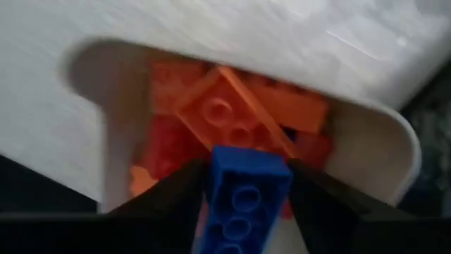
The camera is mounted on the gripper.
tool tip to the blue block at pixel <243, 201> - 0.023 meters
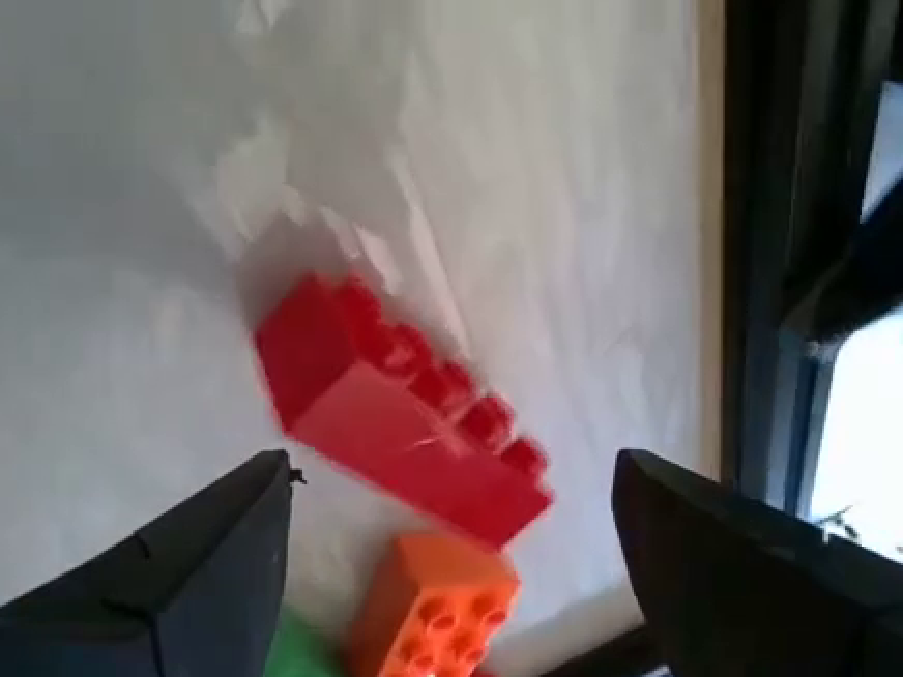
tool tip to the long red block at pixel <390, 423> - 0.015 meters
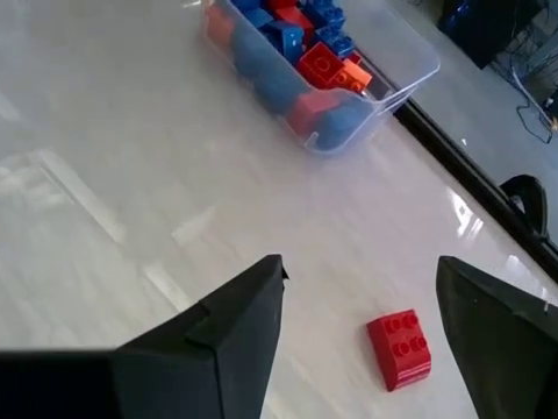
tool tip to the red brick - 0.174 meters
